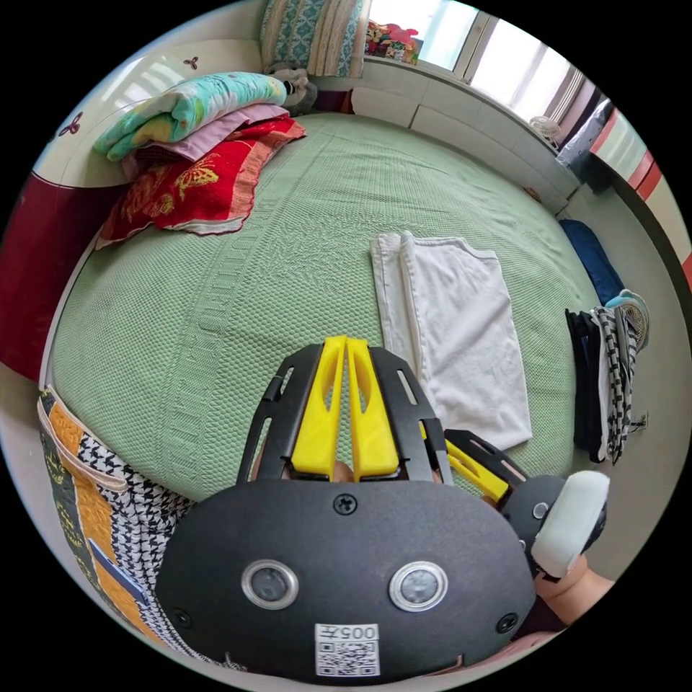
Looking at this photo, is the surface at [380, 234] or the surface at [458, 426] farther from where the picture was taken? the surface at [380, 234]
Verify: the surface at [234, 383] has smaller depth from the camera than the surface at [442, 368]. yes
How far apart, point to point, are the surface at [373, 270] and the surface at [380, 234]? 0.08 meters
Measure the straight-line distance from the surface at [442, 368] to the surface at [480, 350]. 0.09 meters
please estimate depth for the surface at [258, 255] 0.29 meters
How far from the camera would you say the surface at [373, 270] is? 0.30 meters
